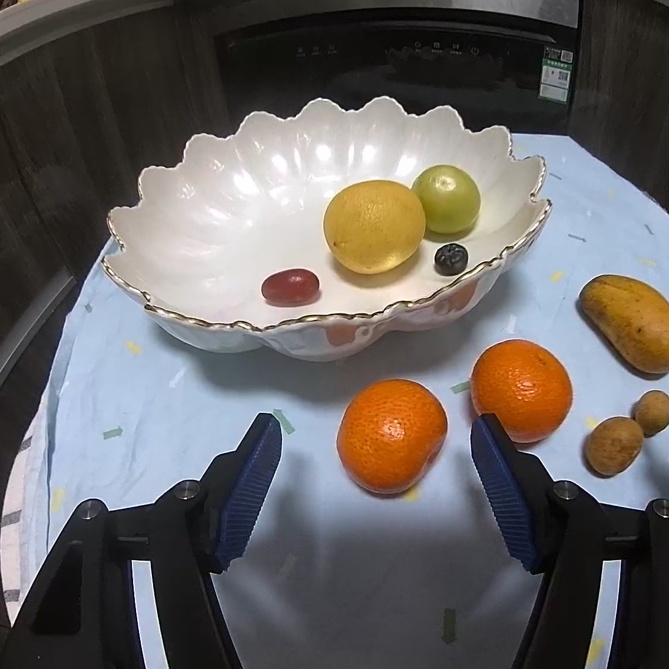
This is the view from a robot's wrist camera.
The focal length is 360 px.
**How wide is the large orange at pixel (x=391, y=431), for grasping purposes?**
0.036 m

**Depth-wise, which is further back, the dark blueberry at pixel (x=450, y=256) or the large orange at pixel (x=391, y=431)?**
The dark blueberry

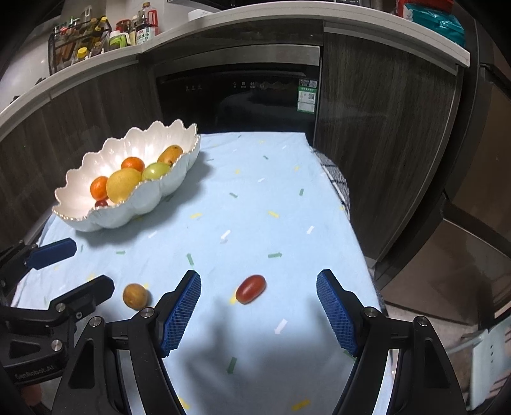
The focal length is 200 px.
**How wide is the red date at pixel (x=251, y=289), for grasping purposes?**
0.018 m

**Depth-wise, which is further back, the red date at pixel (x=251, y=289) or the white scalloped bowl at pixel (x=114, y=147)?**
The white scalloped bowl

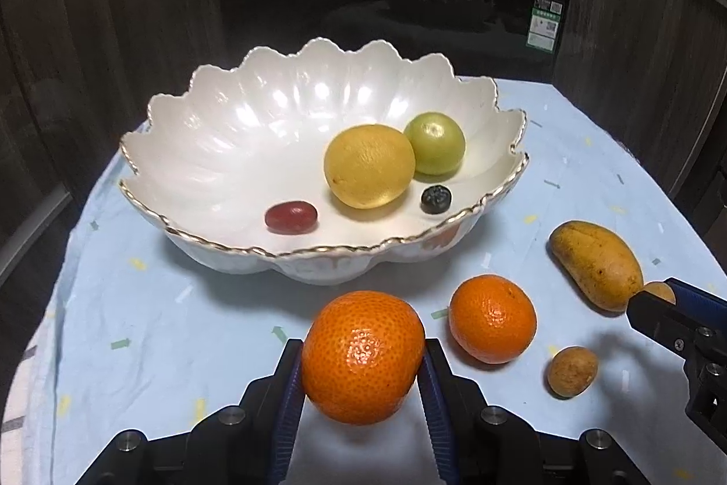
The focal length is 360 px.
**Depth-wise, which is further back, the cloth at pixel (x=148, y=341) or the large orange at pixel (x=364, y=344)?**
The cloth

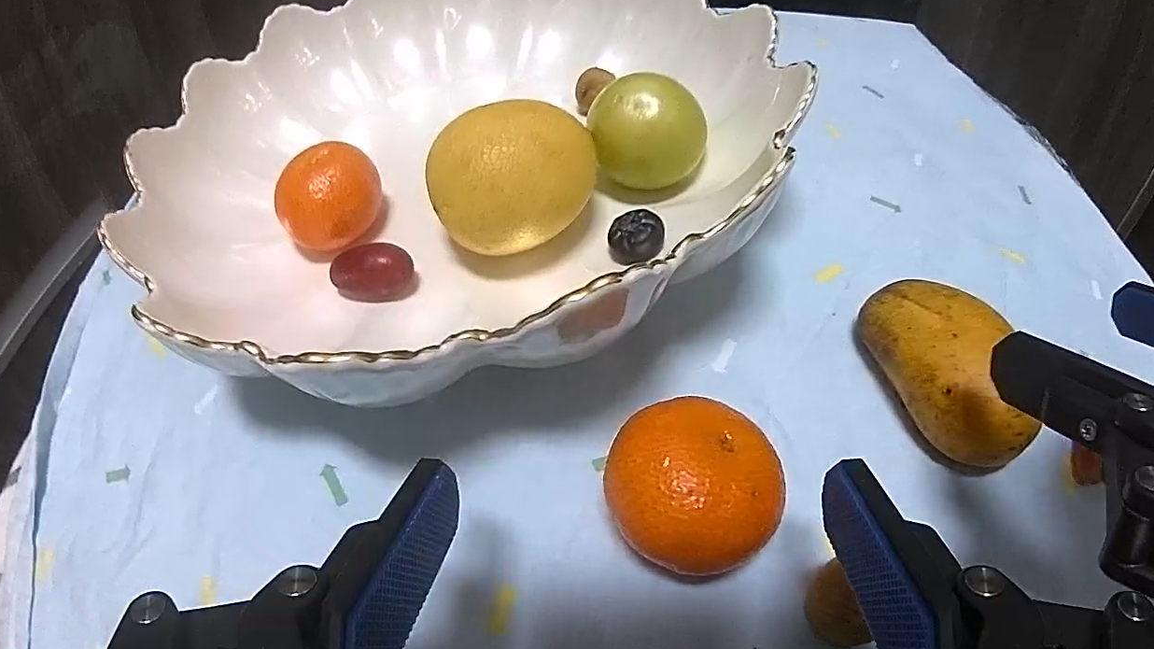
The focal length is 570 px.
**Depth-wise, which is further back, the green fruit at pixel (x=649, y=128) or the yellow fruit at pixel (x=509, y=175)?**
The green fruit

